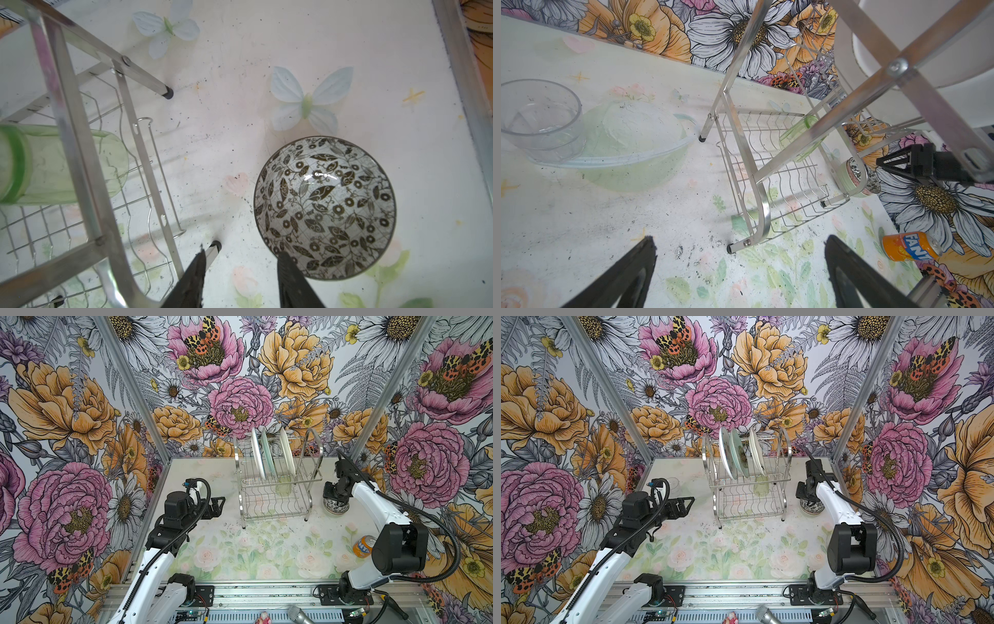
Operator: Report the depth value at the spot at pixel <728, 59>.
Robot: 58 centimeters.
Operator: Guess how far the spot at pixel <575, 201> is from the lens.
Robot: 26 centimeters.
Operator: From where this photo was taken, how far away is the spot at pixel <693, 111>?
Robot: 44 centimeters.
Operator: Using depth, how far is the spot at pixel <693, 111> from the spot at pixel <728, 59>?
Robot: 25 centimeters.
Operator: At what distance from the camera does the spot at pixel <587, 281> appear?
Robot: 22 centimeters.
Operator: Is the spot at pixel <550, 238> more distant from the camera than 9 centimeters? (yes/no)
Robot: Yes.
Operator: For the log: distance between the spot at pixel <550, 238> and the spot at pixel <587, 281>?
Robot: 7 centimeters.
